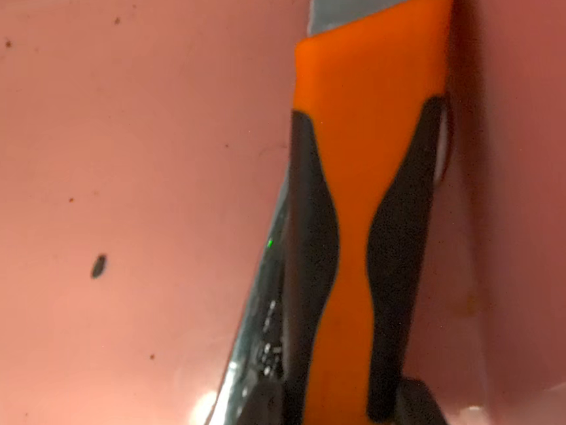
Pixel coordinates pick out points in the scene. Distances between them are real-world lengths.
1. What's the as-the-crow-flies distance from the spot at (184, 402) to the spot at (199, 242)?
42 mm
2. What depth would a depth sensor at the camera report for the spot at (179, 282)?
124 mm
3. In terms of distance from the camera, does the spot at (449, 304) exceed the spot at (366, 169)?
yep
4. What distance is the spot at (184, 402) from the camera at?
130 mm
